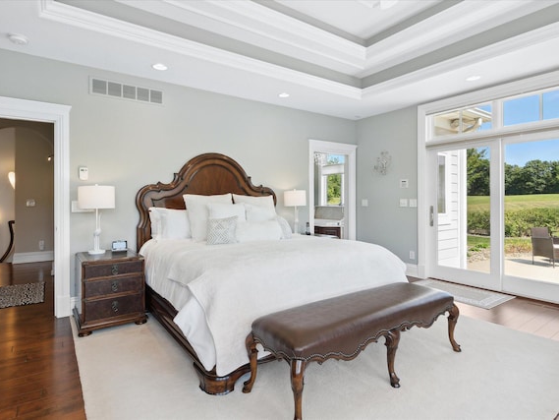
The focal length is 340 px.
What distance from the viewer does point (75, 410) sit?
6.38 feet

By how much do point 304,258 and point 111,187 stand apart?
211 cm

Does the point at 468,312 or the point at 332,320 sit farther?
the point at 468,312

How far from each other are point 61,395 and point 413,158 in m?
4.98

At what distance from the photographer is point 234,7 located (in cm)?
330

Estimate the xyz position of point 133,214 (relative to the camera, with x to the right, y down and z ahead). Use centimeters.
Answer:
(-170, 6, 393)

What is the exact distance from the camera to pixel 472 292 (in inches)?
171

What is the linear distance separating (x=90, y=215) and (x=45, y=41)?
5.59ft

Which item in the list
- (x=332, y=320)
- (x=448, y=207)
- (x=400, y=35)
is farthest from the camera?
(x=448, y=207)

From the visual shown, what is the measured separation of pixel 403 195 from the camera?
5.37m

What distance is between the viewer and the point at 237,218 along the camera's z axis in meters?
3.62

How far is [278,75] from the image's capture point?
4.00 meters

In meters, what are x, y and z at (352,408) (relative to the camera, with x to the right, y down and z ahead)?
(0.42, 1.14, 1.96)

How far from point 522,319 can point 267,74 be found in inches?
146

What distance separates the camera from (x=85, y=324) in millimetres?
3004

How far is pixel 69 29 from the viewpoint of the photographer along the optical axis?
2855 millimetres

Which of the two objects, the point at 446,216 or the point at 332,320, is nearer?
the point at 332,320

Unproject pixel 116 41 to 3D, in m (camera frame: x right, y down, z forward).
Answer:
(-1.48, -1.52, 3.07)

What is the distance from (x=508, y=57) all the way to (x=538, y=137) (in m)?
1.11

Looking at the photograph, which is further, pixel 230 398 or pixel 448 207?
pixel 448 207

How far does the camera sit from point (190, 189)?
14.1 ft

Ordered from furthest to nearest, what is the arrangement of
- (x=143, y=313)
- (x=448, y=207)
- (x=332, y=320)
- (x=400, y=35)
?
(x=448, y=207) → (x=400, y=35) → (x=143, y=313) → (x=332, y=320)

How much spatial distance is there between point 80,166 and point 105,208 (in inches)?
23.8
